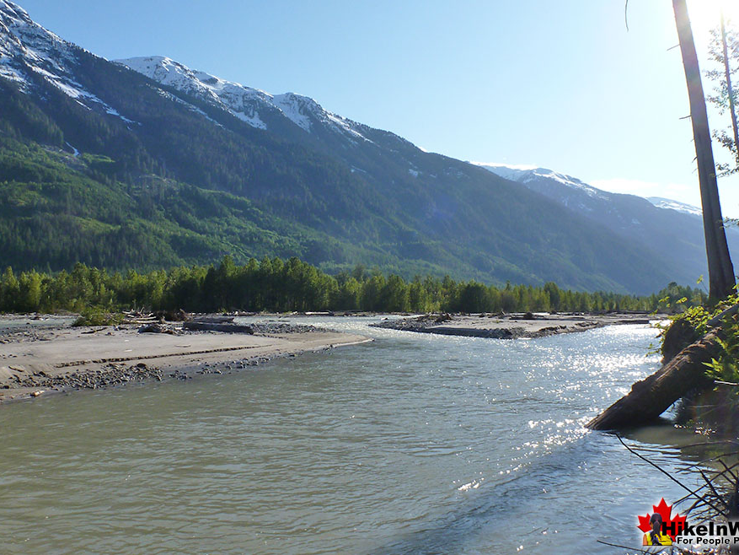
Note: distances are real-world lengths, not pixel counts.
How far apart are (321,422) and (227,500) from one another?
6098 mm

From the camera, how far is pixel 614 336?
63.2 metres

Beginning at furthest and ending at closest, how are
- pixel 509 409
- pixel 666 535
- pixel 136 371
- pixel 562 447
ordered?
pixel 136 371 → pixel 509 409 → pixel 562 447 → pixel 666 535

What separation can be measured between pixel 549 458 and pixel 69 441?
11.9 metres

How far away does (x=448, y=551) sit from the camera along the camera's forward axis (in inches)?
295

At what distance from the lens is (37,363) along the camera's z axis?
2392 centimetres

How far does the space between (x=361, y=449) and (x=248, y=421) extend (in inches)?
178

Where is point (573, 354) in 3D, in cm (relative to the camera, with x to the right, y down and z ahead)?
(1506, 568, 3782)

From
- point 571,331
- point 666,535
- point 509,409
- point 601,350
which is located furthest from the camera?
point 571,331

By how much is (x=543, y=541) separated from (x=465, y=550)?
1.21 meters

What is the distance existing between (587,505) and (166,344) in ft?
98.4

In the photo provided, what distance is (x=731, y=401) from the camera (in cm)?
1185

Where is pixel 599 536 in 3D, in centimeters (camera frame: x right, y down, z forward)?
(346, 389, 770)

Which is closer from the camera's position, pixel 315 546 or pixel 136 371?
pixel 315 546

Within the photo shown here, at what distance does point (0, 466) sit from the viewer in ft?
37.7

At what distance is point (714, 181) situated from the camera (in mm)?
18579

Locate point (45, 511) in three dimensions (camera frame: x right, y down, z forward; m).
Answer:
(-5.58, 4.02, 9.06)

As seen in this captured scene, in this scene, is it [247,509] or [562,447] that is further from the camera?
[562,447]

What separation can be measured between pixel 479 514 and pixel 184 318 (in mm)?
72803

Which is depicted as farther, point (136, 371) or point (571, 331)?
point (571, 331)

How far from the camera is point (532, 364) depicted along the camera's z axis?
30.7 meters

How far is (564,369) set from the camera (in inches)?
1136

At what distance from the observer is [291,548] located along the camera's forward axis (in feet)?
25.2
